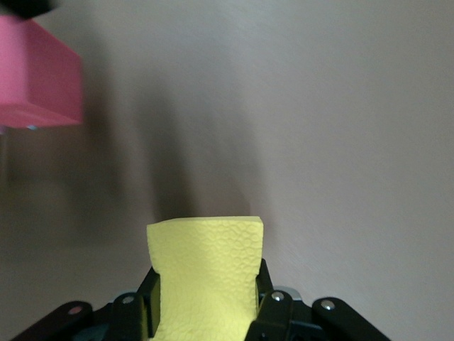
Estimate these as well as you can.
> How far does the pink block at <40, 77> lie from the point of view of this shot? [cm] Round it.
It's roughly 19 cm from the lens.
